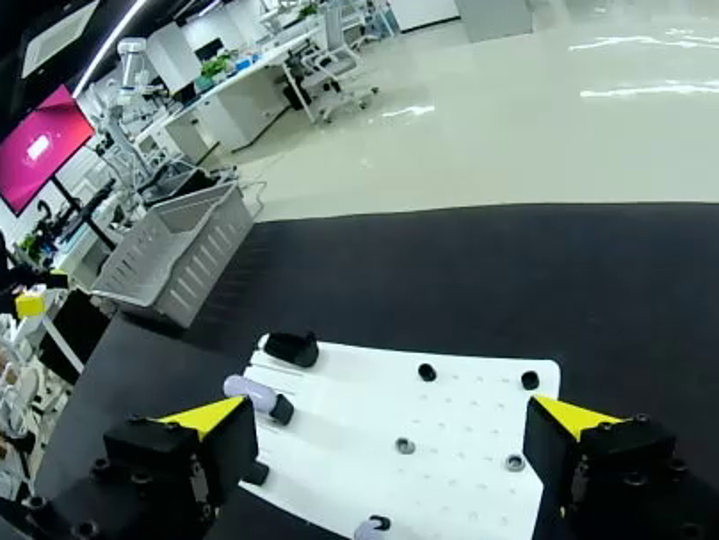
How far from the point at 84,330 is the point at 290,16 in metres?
4.564

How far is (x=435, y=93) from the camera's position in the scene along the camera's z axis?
2679 mm

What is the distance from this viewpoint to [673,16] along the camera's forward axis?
7.054 ft

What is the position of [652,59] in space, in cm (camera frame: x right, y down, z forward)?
(204.1, -154.6, 176.9)

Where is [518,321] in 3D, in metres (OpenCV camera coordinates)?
(0.127, 0.042, 0.281)

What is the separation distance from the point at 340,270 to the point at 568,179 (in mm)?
1420

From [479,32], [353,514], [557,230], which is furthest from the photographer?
[479,32]

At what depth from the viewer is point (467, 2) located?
304.3cm

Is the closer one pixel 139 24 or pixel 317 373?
pixel 317 373

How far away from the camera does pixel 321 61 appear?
10.090 ft

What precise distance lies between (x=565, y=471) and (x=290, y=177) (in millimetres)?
2811

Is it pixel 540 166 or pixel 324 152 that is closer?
pixel 540 166

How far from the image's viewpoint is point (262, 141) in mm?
3751

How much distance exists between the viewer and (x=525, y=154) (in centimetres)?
168.8

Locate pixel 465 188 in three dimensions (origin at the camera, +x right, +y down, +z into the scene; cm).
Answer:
(49.9, -39.4, 172.1)

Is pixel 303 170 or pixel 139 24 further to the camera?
pixel 139 24

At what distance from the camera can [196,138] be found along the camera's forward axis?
13.296 ft

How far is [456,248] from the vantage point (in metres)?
0.367

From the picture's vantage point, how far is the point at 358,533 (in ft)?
0.720

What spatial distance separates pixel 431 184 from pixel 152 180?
2044mm

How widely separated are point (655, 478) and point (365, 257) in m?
0.380

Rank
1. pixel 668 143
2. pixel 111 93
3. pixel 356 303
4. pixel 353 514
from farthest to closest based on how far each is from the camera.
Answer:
pixel 111 93, pixel 668 143, pixel 356 303, pixel 353 514

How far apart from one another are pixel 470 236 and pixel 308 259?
203mm
